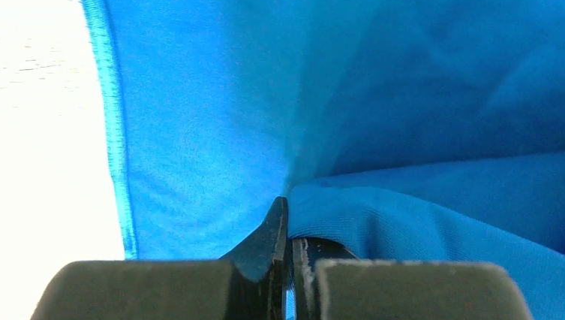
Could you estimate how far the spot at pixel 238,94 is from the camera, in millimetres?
146 millimetres
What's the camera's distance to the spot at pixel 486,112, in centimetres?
14.3 centimetres
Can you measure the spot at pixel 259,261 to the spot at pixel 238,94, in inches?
3.5 inches
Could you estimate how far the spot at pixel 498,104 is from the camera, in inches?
5.5 inches
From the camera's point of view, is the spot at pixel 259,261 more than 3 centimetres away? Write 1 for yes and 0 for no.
1
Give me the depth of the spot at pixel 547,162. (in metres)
0.151 metres
